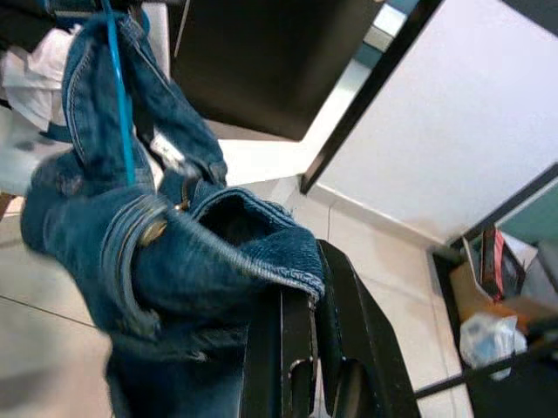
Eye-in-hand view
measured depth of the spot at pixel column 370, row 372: 6 centimeters
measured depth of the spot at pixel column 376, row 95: 119 centimeters
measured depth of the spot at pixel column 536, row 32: 100 centimeters
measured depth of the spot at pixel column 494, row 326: 117 centimeters
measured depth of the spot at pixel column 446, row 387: 58 centimeters
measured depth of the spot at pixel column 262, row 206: 10 centimeters
